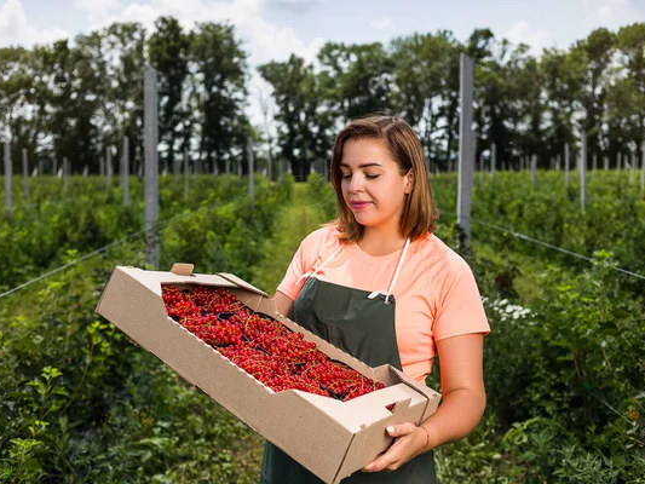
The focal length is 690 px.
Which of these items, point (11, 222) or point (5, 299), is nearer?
point (5, 299)

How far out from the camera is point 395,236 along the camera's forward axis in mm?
2010

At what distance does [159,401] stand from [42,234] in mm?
6481

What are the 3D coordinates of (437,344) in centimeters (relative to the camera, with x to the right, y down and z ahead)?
(31, 28, 187)

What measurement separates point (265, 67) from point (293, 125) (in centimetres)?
964

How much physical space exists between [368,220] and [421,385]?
476 millimetres

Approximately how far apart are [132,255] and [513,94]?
55.9m

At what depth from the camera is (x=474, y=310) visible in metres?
1.83

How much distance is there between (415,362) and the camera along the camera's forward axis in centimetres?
190

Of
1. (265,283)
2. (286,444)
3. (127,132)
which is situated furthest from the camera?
(127,132)

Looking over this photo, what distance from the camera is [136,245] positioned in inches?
270

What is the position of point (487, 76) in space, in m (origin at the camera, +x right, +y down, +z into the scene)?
(13.64, -13.68, 57.09)

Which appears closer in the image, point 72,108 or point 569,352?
point 569,352

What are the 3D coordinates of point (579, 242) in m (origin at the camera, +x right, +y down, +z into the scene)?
(3.57, 0.01, 9.58)

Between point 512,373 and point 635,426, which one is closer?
point 635,426

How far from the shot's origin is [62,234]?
36.7ft

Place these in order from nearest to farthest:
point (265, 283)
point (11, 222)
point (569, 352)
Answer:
point (569, 352) < point (265, 283) < point (11, 222)

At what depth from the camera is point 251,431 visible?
5263mm

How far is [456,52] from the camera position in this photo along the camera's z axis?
189 ft

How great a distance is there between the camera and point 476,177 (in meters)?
35.3

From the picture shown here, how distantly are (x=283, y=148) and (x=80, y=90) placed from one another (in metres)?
16.6

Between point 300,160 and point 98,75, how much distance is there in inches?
761

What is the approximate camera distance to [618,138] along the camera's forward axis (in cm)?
4755
